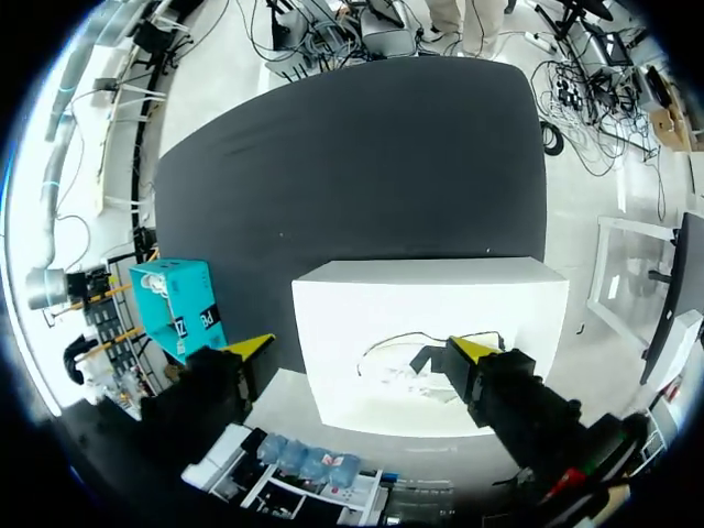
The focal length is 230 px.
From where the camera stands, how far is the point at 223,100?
52.53 inches

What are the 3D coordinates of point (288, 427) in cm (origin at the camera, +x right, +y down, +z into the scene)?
(-73.2, 179.8, 191.1)

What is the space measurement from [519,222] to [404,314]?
10.36 inches

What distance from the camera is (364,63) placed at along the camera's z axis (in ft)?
1.111

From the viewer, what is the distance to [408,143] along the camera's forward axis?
0.356 metres

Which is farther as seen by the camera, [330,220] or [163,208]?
[163,208]

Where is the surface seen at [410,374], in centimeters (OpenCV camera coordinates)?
(8.3, 18.1, 32.3)

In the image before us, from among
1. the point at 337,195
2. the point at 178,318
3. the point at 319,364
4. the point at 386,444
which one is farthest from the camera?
the point at 386,444

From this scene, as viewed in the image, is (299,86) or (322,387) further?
(299,86)

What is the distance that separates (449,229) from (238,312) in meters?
0.559

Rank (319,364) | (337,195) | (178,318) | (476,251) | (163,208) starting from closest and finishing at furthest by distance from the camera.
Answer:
1. (319,364)
2. (476,251)
3. (337,195)
4. (178,318)
5. (163,208)

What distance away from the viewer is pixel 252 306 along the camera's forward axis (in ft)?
1.775

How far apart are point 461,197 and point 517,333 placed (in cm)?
23.2

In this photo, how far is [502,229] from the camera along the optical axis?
33.9 centimetres

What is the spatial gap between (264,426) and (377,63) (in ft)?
10.420

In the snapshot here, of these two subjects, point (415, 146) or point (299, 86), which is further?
point (299, 86)

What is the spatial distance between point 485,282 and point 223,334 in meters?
0.706

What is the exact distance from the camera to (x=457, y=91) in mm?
306

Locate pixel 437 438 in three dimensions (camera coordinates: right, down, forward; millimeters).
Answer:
(663, 1492, 1410)

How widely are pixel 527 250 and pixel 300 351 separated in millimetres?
537

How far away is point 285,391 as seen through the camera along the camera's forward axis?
1737 millimetres

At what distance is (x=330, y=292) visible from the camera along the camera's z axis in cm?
29.7

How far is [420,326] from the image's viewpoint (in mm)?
273
